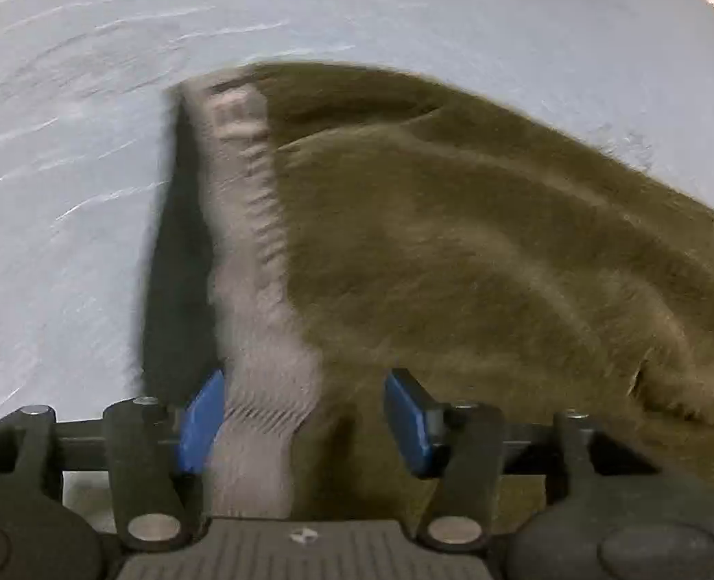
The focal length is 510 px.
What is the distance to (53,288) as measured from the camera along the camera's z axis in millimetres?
221

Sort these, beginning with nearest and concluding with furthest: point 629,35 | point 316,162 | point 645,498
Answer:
point 645,498, point 316,162, point 629,35

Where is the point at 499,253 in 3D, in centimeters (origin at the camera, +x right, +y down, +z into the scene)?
(7.8, -1.9, 27.6)

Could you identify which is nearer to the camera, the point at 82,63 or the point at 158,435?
the point at 158,435

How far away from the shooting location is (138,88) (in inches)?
11.45

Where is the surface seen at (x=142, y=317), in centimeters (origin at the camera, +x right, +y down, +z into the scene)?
(-10.0, 1.4, 22.8)

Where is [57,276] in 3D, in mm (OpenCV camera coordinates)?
(-147, -5, 224)

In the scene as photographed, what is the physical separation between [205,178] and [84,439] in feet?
0.615

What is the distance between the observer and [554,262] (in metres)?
0.292

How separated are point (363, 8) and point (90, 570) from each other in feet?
1.533

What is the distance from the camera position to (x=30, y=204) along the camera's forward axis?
9.16 inches

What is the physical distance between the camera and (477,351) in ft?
0.827

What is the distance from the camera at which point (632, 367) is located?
0.925 feet

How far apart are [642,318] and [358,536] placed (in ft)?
0.976

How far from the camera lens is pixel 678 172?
486 mm

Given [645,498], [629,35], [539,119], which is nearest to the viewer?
[645,498]

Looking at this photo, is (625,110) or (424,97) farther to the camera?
(625,110)

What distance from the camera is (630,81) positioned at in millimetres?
545

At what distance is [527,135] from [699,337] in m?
0.193

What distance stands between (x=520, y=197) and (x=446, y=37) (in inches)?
9.05

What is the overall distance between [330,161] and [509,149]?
122mm

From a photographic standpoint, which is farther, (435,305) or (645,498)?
(435,305)

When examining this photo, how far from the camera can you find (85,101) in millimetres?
272
